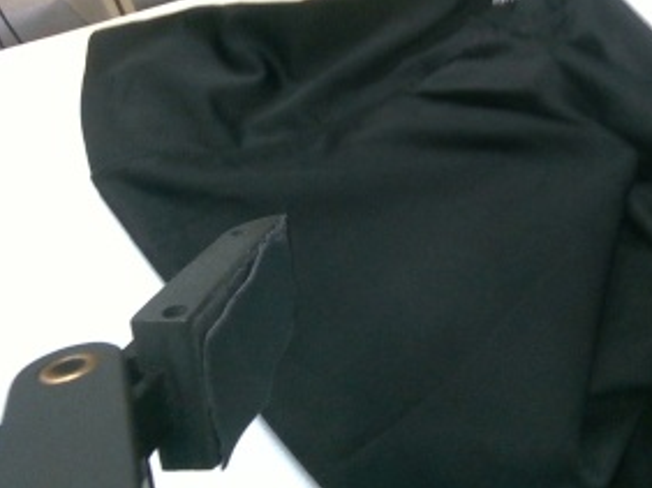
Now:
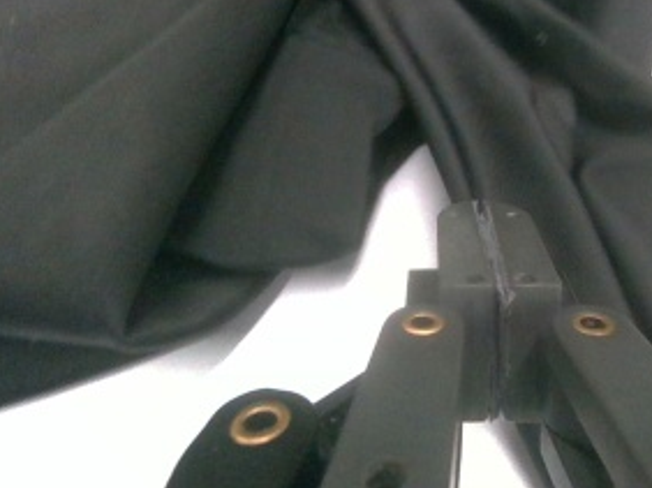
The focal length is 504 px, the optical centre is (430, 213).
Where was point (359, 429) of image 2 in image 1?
on the gripper
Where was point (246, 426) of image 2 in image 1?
on the gripper
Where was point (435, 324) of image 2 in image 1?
on the gripper
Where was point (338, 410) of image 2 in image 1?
on the gripper
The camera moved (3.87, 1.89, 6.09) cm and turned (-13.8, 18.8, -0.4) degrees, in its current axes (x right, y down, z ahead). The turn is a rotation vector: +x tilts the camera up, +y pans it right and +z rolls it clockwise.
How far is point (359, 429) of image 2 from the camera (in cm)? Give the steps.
Same point in image 1: it moves with the camera, so can't triangulate
Depth ≈ 5.4 cm
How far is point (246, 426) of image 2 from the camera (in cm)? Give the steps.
Same point in image 1: it moves with the camera, so can't triangulate
Depth ≈ 5.8 cm
